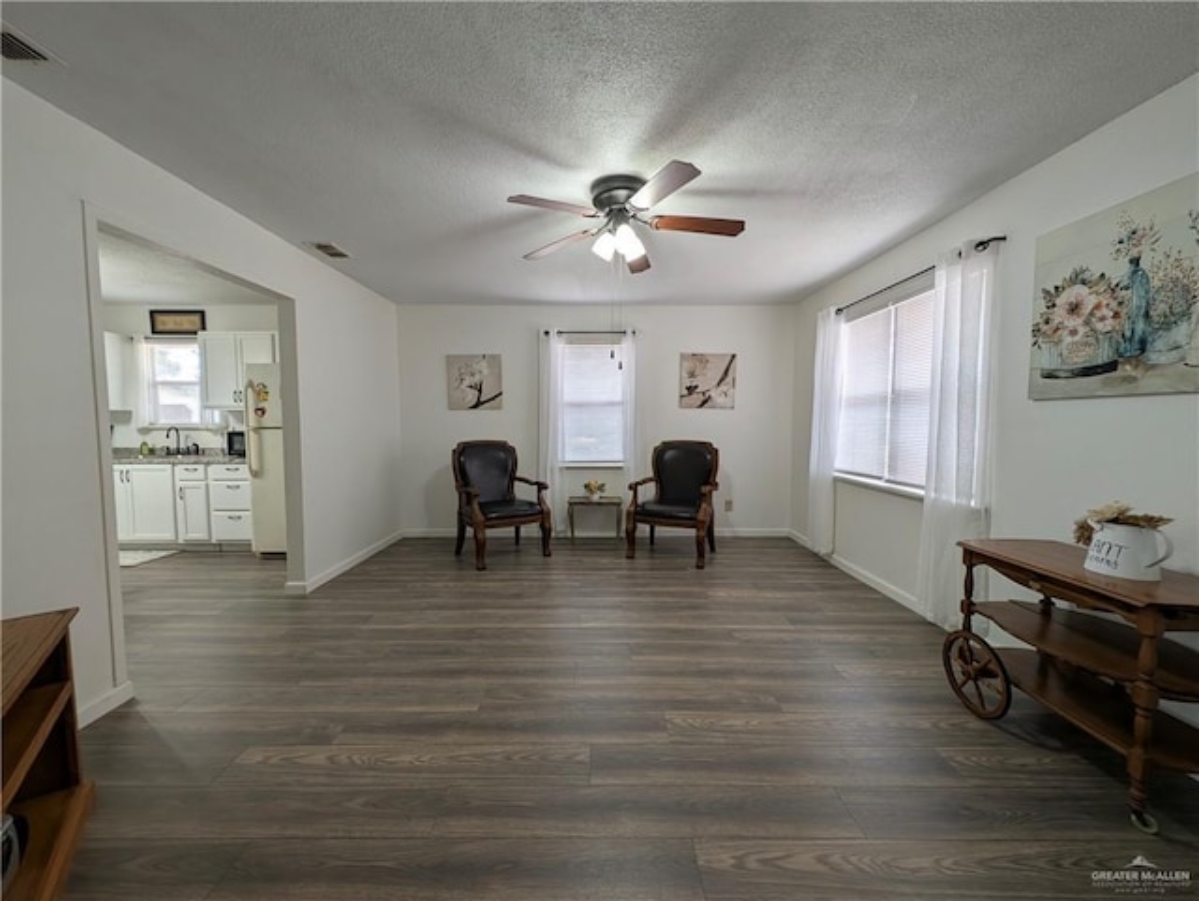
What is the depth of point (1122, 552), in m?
1.424
